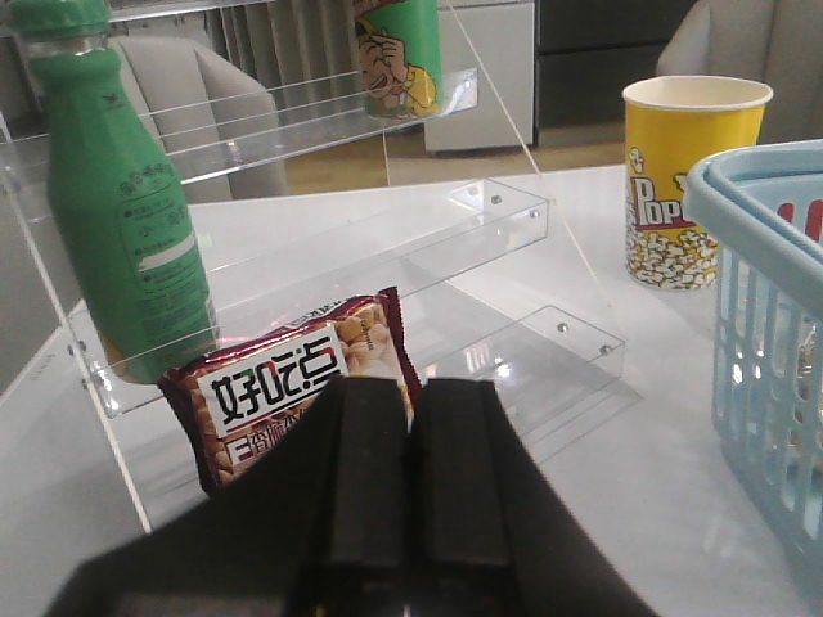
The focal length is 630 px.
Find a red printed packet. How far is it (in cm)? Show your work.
Pixel: (235, 399)
Edges: (186, 430), (404, 348)
Apparent size = √((404 − 186)² + (430 − 348)²) = 233 px
True size ≈ 13.3 cm
Depth = focal length × true size ÷ apparent size = 630 × 13.3 ÷ 233 = 36.0 cm
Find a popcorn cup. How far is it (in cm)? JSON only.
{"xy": [684, 118], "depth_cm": 51.7}
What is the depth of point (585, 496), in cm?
39.7
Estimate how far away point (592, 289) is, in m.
0.63
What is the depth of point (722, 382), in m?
0.40
